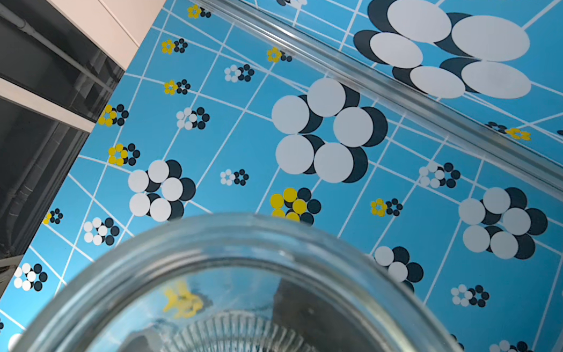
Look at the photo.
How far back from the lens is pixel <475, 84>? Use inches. Approx. 25.8 inches.
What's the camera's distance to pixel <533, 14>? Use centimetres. Approx. 48.1 centimetres.
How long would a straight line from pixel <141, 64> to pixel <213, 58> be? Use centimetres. Approx. 17.5 centimetres.
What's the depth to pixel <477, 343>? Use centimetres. Approx. 74.5 centimetres.
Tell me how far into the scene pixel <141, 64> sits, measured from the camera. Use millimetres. Approx. 797 millimetres.
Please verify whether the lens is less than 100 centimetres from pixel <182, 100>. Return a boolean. True
